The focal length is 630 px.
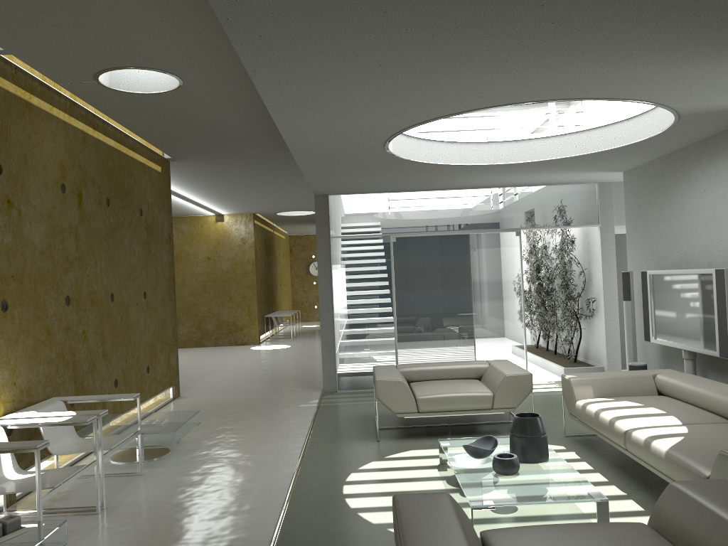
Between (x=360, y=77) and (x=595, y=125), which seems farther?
(x=595, y=125)

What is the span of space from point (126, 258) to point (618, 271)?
21.3ft

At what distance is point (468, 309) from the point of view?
860 cm

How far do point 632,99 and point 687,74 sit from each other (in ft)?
1.76

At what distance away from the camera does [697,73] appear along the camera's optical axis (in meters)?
3.92

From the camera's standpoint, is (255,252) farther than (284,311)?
No

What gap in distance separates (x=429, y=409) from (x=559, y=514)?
2037 millimetres

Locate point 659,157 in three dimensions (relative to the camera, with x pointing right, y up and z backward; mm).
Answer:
(3226, 1262, -6885)

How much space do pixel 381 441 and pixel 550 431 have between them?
1600 mm

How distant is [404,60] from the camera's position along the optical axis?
3.43 meters

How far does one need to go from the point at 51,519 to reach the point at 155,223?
4528mm

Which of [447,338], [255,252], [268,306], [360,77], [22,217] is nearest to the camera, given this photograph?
[360,77]

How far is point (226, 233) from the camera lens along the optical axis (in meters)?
15.8

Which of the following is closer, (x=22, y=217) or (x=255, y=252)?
(x=22, y=217)

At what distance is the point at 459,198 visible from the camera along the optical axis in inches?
341

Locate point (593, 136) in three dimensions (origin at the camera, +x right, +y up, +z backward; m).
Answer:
(2.32, 1.38, -6.38)

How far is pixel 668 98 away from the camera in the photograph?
4471 millimetres

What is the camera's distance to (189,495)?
460 centimetres

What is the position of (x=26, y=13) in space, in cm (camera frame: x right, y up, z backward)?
(-214, 164, -400)

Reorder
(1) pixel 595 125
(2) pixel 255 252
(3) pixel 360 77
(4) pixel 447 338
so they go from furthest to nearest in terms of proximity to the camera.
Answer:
(2) pixel 255 252 → (4) pixel 447 338 → (1) pixel 595 125 → (3) pixel 360 77

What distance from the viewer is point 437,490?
4.46m

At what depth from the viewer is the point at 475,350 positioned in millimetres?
8599

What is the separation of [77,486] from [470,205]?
5.86m
